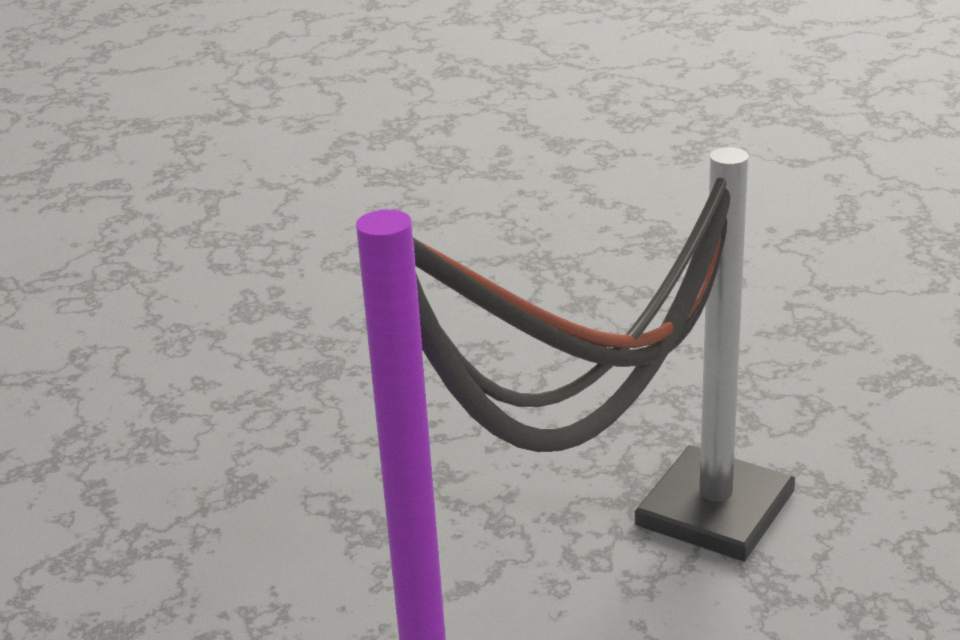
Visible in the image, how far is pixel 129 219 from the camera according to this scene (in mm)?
1344

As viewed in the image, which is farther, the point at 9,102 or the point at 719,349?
the point at 9,102

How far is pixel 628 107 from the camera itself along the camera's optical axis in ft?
4.936

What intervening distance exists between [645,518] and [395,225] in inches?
17.38

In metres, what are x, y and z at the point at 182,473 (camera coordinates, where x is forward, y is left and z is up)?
(1.011, 0.201, -0.104)

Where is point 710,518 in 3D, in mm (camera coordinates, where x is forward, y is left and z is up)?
(919, -141, -122)

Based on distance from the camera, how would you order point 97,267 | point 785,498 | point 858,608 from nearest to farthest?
point 858,608, point 785,498, point 97,267

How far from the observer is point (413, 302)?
554 millimetres

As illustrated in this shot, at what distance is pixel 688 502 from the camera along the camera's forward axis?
0.933 meters

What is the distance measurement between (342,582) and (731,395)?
260 millimetres

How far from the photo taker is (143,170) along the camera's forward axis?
4.701 feet

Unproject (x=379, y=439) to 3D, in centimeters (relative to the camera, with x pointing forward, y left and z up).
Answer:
(58.7, 3.9, -4.7)

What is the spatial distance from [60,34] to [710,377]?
115.1 cm

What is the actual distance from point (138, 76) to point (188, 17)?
187mm

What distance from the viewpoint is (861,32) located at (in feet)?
5.414

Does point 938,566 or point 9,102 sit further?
point 9,102

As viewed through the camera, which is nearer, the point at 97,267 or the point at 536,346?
the point at 536,346

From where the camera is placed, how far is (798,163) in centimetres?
137.5

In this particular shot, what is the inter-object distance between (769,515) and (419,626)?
35.8 cm

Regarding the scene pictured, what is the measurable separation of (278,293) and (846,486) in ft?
1.606

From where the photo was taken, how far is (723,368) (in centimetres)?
88.2

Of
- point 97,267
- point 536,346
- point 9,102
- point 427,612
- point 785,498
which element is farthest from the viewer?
point 9,102

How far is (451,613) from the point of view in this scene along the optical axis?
2.885 feet
